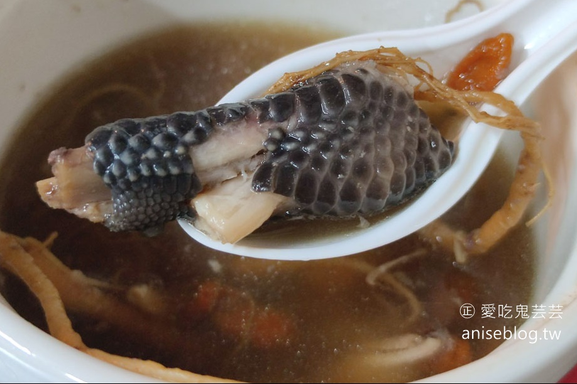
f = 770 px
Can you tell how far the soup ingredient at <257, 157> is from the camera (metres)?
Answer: The range from the camera to the soup ingredient at <257, 157> is 0.124 metres.
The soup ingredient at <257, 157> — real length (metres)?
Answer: The longest measurement of the soup ingredient at <257, 157> is around 0.064 metres.
